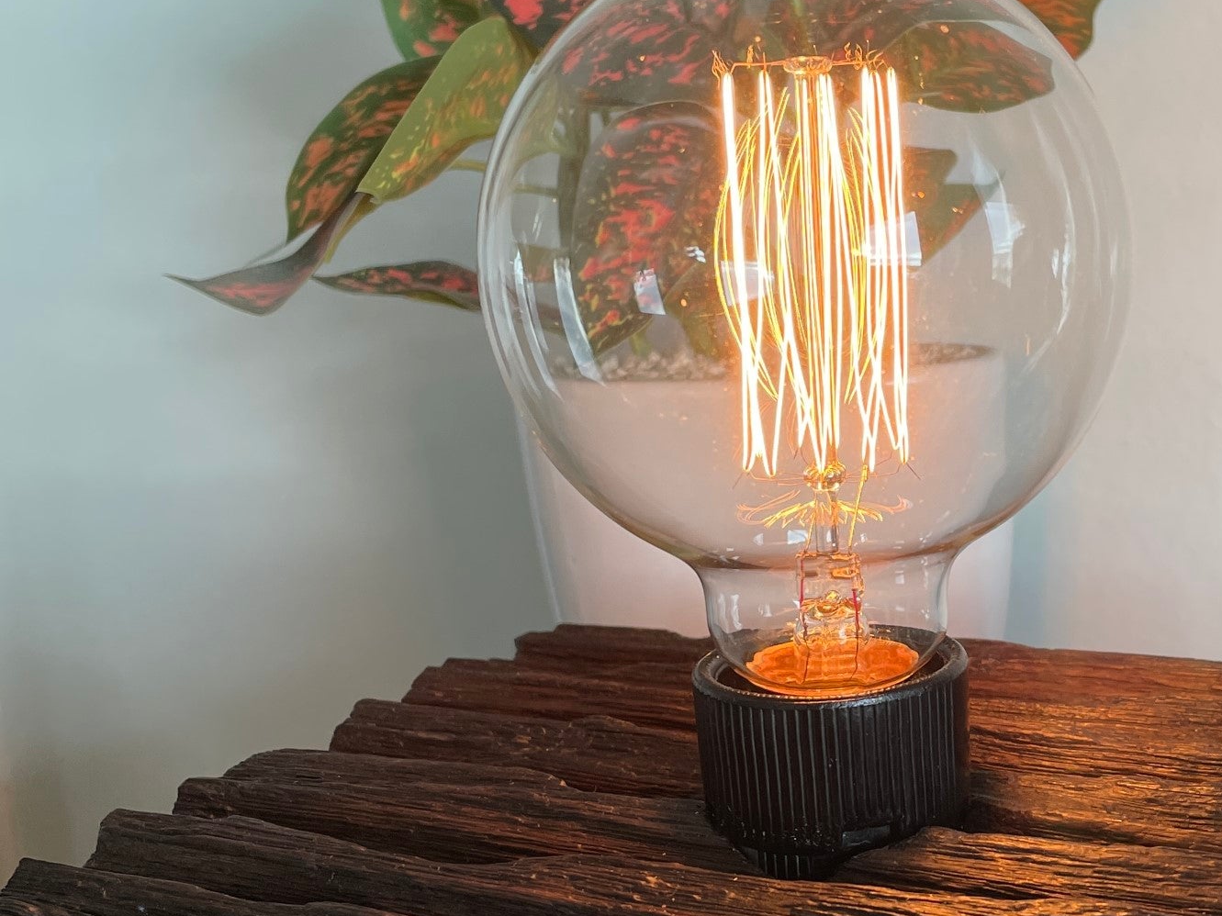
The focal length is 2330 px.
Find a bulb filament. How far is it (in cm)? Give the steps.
Pixel: (816, 331)
Edges: (805, 61), (834, 692)
Apparent span = √((834 - 805)² + (692 - 61)²) = 632 px
True span ≈ 9.8 cm
Distance = focal length × true span / apparent span = 2330 × 9.8 / 632 = 36.1 cm
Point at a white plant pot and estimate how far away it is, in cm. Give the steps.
Pixel: (672, 586)
Edges: (543, 552), (1010, 600)
Apparent span = √((1010 - 543)² + (600 - 552)²) = 469 px
True span ≈ 9.3 cm
Distance = focal length × true span / apparent span = 2330 × 9.3 / 469 = 46.2 cm
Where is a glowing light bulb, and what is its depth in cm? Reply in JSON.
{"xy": [807, 281], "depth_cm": 36.4}
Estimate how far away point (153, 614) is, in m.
0.549
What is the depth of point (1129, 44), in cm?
48.6
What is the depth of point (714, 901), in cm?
31.4
